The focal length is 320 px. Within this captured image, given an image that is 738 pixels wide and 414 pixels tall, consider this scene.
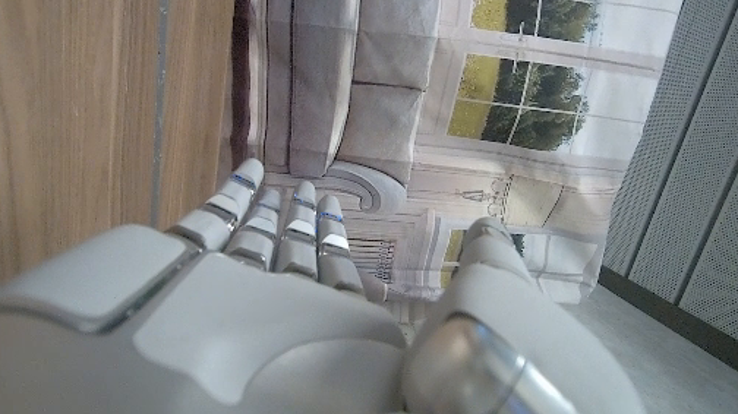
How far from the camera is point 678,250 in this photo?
1259 mm

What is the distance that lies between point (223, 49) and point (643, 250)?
1.665m

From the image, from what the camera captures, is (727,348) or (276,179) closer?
(276,179)

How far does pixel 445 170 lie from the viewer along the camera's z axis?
723 millimetres

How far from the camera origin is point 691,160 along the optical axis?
4.078ft

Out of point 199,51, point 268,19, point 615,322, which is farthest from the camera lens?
point 615,322

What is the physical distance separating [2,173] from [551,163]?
80.7 cm

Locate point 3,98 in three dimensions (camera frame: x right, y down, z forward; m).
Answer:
(-0.235, -0.064, 0.199)

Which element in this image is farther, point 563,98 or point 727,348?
point 727,348

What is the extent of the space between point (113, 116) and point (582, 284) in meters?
0.986

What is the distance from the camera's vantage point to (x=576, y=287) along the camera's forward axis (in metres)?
0.843

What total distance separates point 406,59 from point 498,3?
193mm

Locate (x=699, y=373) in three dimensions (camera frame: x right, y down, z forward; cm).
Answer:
(95.6, 44.7, 99.1)

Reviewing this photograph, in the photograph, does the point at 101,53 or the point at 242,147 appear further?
the point at 242,147

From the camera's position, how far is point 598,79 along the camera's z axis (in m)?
0.662

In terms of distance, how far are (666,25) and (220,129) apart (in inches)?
35.29

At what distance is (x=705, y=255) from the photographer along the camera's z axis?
118.0 cm

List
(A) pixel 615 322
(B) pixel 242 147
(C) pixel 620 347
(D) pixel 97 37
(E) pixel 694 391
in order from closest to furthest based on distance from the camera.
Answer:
(D) pixel 97 37
(B) pixel 242 147
(E) pixel 694 391
(C) pixel 620 347
(A) pixel 615 322

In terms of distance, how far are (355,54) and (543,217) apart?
54.7 cm

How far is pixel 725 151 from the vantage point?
1.152 metres

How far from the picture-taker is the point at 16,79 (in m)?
0.206

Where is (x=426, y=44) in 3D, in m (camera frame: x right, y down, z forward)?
(0.108, -0.285, 0.615)

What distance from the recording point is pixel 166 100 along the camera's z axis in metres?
0.405
